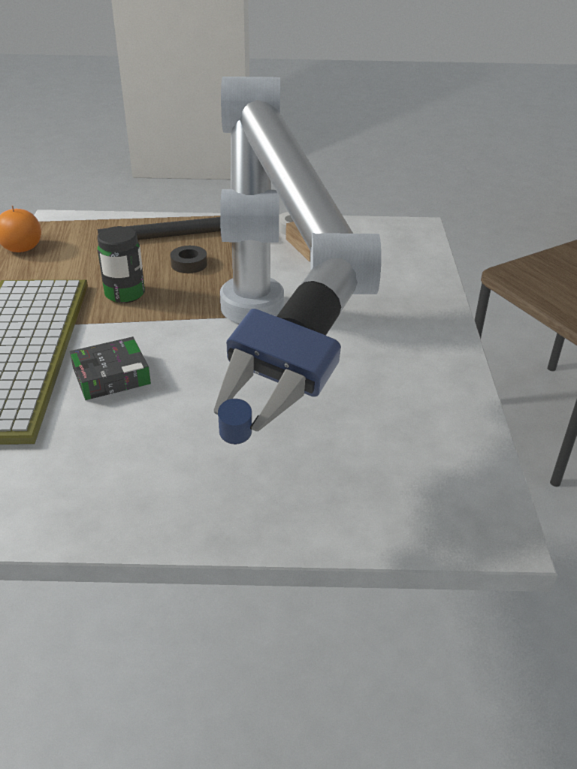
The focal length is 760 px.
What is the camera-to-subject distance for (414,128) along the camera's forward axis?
4.230m

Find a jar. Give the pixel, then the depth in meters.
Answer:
[120,264], 1.077 meters

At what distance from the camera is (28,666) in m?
1.602

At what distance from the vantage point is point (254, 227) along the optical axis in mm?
994

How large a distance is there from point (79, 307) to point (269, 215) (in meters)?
0.321

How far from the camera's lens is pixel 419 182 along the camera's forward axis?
11.937 feet

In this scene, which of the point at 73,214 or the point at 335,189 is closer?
the point at 73,214

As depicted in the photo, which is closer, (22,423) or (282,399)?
(282,399)

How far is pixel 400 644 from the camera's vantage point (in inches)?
65.16

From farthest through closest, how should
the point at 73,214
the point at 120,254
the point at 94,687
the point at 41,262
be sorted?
1. the point at 94,687
2. the point at 73,214
3. the point at 41,262
4. the point at 120,254

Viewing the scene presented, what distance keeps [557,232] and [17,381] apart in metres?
2.810

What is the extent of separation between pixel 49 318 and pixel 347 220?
0.568 meters

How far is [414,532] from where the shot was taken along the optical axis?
2.567 ft

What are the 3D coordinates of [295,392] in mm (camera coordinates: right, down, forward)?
(7, 8, 746)

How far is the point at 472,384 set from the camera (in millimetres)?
981

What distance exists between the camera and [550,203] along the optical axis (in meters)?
3.463

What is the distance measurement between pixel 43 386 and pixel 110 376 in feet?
0.277

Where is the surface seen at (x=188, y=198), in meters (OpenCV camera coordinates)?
(-0.456, -0.851, 3.456)
